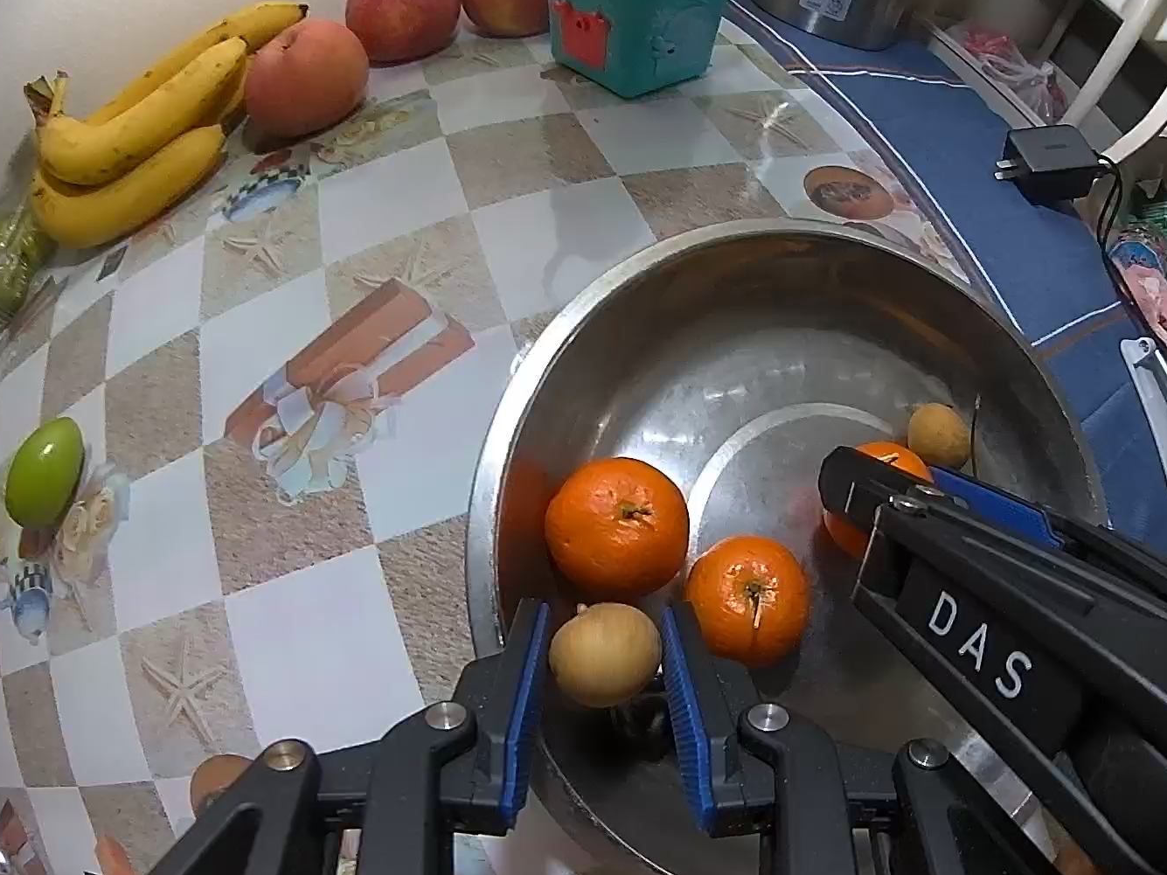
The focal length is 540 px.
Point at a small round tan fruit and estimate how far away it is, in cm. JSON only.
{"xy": [607, 652], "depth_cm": 10.8}
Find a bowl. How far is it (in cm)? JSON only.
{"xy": [732, 352], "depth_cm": 18.5}
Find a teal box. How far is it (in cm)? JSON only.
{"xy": [631, 32], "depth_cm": 19.2}
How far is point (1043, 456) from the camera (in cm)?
16.2
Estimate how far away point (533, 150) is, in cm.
21.5
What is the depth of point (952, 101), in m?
0.27
